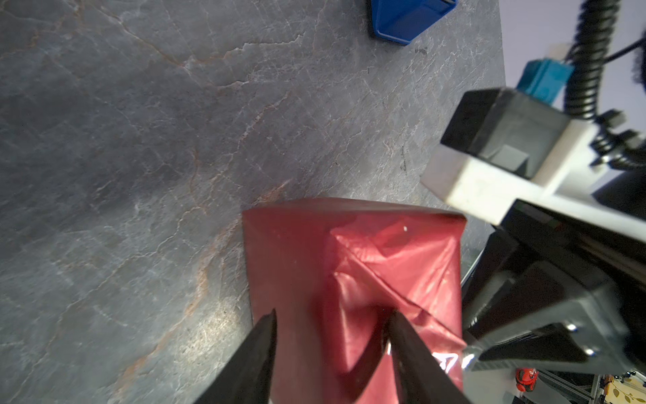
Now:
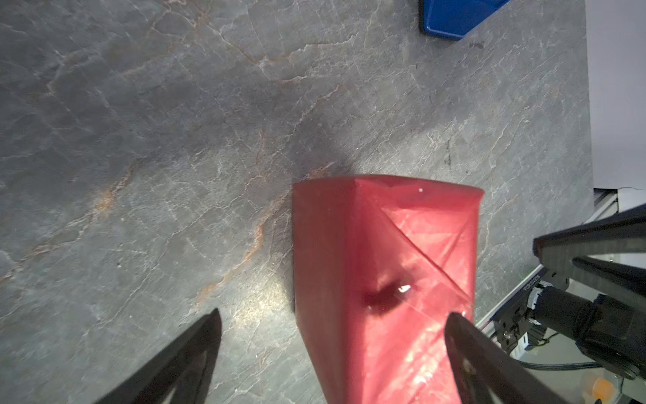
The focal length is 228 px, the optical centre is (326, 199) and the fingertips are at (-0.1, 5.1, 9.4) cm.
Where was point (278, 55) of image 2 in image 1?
[209, 55]
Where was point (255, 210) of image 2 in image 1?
[195, 250]
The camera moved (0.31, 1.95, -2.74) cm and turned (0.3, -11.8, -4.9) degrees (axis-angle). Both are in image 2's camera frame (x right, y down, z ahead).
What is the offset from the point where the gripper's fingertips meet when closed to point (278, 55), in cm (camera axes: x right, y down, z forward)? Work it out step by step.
Match in image 1: (209, 55)
Lens distortion: small
Without the rotation = (209, 55) rotated by (-0.3, 11.8, 4.9) degrees = (275, 60)
Shift in y = 60 - 55 = 5 px, too small to triangulate
Depth ≈ 20.1 cm
Right of the camera ≈ -4.3 cm
Down from the camera ≈ -11.8 cm
From the fingertips = (right, down, depth) - fingertips = (-4.3, -11.8, 20.1) - (-0.1, 5.1, 9.4) = (-4.2, -16.9, 10.7) cm
Between the fingers? no
